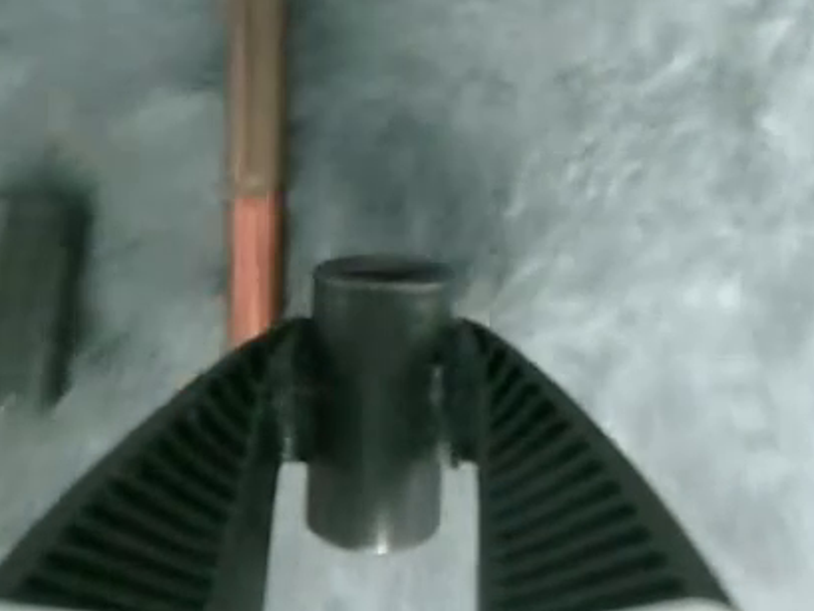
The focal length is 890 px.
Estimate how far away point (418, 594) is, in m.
0.160
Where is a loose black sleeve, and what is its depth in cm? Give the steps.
Location: (28, 293)
Edges: (14, 396), (35, 172)
Span in the image = √((35 − 14)² + (396 − 172)²) = 225 px
Actual span ≈ 4.0 cm
Distance from the camera = focal length × actual span / span in the image = 890 × 4.0 / 225 = 15.8 cm
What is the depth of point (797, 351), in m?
0.151
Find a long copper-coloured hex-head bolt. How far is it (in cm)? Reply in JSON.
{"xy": [253, 104], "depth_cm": 15.1}
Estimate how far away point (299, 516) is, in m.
0.161
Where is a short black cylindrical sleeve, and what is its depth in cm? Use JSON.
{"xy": [377, 393], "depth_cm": 11.3}
